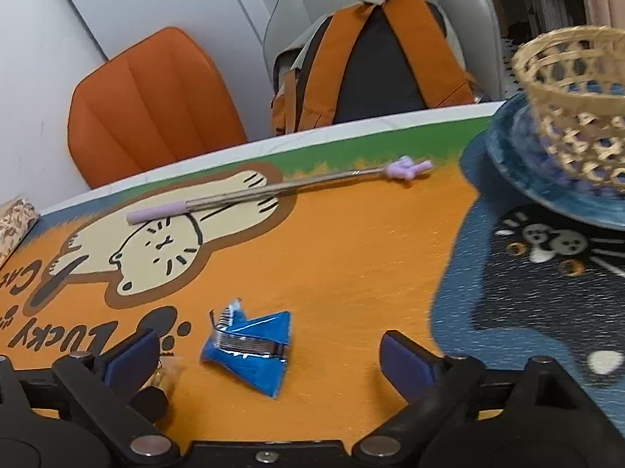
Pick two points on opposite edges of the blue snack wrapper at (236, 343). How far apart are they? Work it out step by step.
Actual size ≈ 4.2 cm
Opposite edges: (209, 337), (286, 356)
Size in pixels = √((286 − 209)² + (356 − 337)²) = 79 px
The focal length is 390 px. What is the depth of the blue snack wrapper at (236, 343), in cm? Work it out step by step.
Depth = focal length × actual size ÷ size in pixels = 390 × 4.2 ÷ 79 = 20.7 cm
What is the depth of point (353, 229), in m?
0.26
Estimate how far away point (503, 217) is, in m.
0.20
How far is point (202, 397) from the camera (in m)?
0.21
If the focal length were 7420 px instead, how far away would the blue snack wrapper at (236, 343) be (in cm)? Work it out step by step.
Depth = focal length × actual size ÷ size in pixels = 7420 × 4.2 ÷ 79 = 394.5 cm
